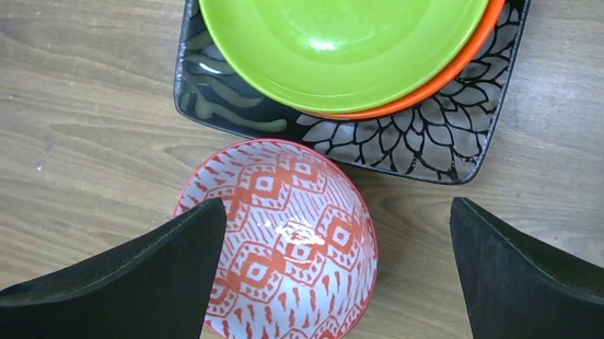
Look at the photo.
Q: If this photo were printed as a transparency, would the orange plate at pixel (x=483, y=32) appear on the right or left when viewed face-down?
A: left
Q: Where should a highlight box go to cover the black square floral plate at pixel (x=433, y=141), right or left?
A: right
